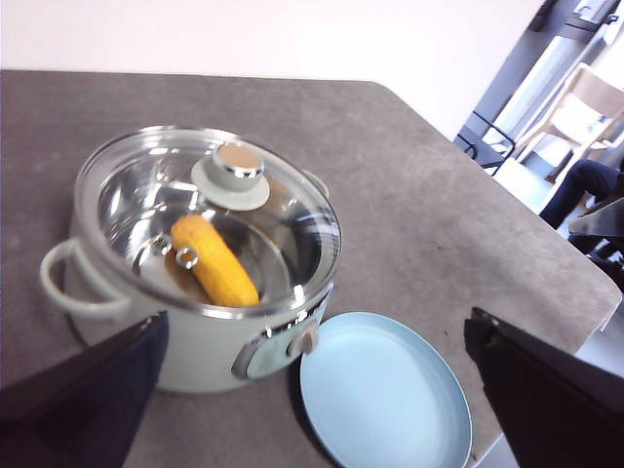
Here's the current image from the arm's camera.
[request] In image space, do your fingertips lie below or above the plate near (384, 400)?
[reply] In the camera image, the fingertips are above the plate near (384, 400).
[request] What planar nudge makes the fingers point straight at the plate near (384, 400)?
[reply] Move the gripper 71 mm to the right and 265 mm down.
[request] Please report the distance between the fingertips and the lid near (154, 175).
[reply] It measures 358 mm.
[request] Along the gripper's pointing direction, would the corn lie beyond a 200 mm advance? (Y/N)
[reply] Y
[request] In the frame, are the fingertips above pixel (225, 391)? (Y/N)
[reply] Y.
